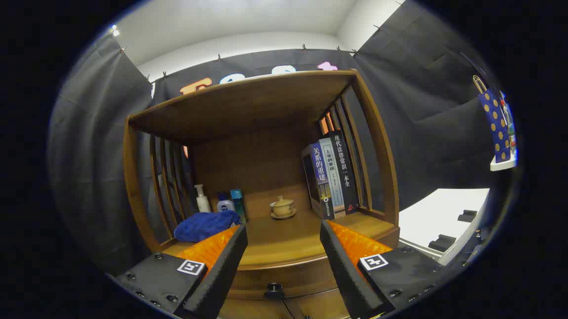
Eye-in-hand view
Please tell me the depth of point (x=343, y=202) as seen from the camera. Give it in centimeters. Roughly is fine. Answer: 41
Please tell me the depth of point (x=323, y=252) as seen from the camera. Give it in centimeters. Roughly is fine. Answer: 25
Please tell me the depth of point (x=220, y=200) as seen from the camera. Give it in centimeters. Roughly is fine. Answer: 53
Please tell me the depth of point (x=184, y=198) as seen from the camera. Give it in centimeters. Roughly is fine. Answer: 46
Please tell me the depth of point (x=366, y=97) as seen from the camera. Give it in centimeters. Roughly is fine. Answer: 28
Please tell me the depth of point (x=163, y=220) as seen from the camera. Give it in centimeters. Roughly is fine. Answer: 32
